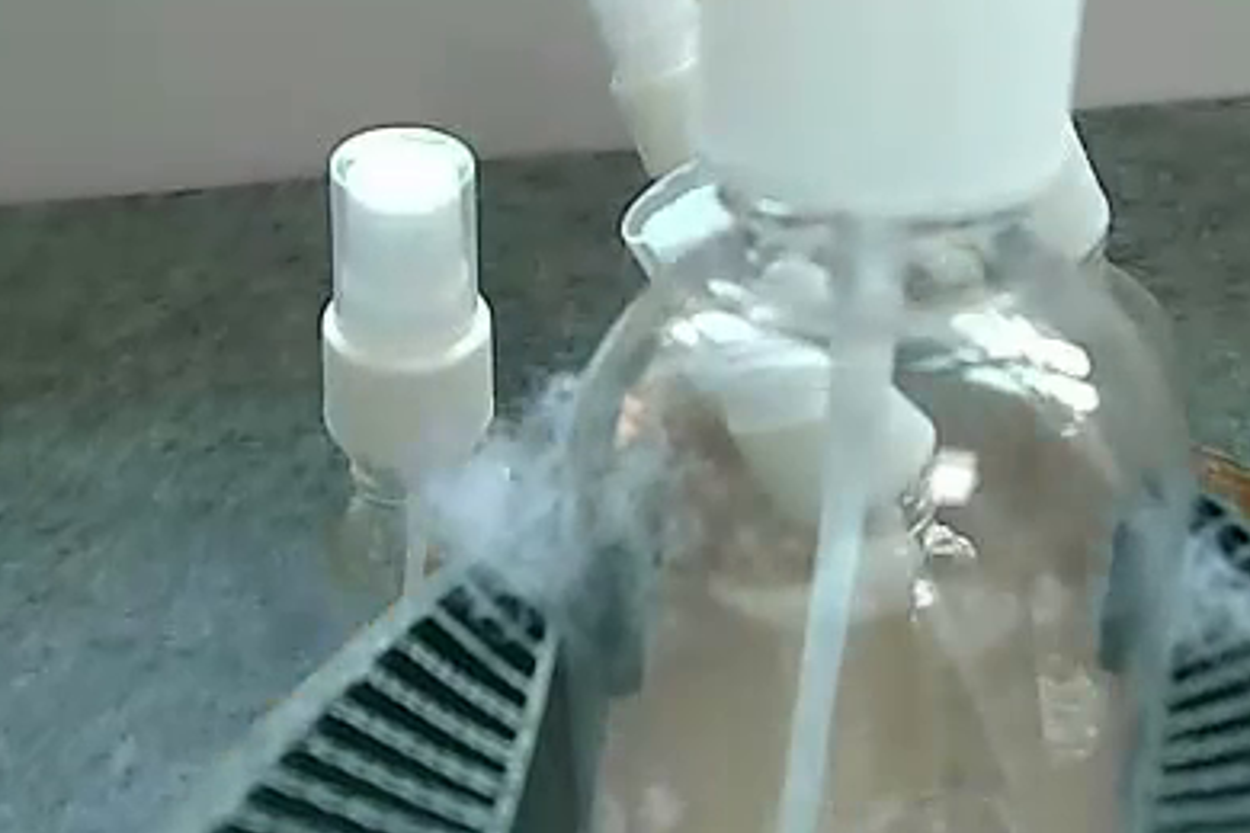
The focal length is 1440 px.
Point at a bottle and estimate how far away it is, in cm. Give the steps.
Position in the image: (402, 321)
Edges: (325, 371), (491, 371)
Size in pixels = 491 - 325 = 166 px
Real size ≈ 2.1 cm
Distance from the camera = focal length × real size / size in pixels = 1440 × 2.1 / 166 = 18.2 cm
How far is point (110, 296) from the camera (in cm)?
43.7
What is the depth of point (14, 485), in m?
0.374
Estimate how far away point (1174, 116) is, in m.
0.408
